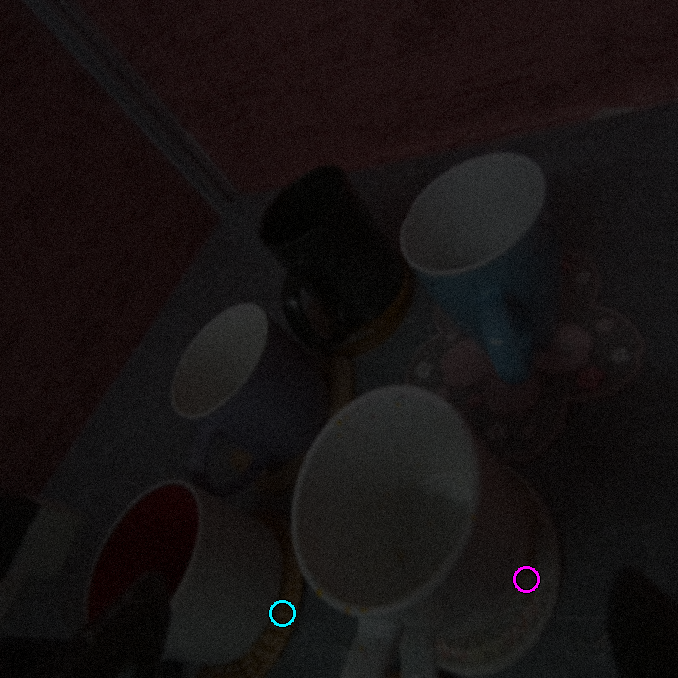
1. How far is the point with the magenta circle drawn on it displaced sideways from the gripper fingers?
Right 76 mm.
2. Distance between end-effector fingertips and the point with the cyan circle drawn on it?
About 229 mm.
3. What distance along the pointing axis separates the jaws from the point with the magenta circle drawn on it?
About 92 mm.
